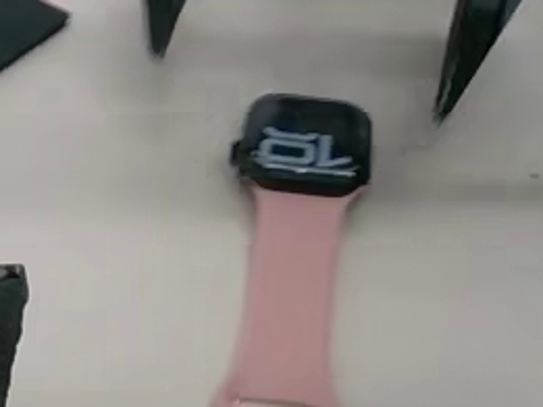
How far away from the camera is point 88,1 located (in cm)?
28.2

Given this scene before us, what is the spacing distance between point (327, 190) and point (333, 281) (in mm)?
27

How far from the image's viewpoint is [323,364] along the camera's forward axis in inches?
7.40

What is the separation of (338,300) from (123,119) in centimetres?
8.8

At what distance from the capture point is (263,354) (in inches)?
7.45

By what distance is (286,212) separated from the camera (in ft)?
0.713

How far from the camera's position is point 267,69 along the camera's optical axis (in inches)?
10.04

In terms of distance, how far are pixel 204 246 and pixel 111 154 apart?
0.044 meters

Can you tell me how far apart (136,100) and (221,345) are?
0.297 feet

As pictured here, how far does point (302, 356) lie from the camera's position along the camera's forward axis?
0.620ft

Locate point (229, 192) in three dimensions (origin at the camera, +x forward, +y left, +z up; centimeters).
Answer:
(22.4, 1.1, 0.3)

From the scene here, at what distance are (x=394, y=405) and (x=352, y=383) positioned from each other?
0.010 meters

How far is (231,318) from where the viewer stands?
7.74 inches

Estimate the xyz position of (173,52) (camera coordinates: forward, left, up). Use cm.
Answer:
(26.2, 3.1, 4.8)

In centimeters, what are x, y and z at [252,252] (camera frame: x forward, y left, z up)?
(21.0, 0.5, -1.2)

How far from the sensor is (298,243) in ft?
0.691

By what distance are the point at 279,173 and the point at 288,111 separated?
0.025 m

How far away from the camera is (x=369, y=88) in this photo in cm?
24.9
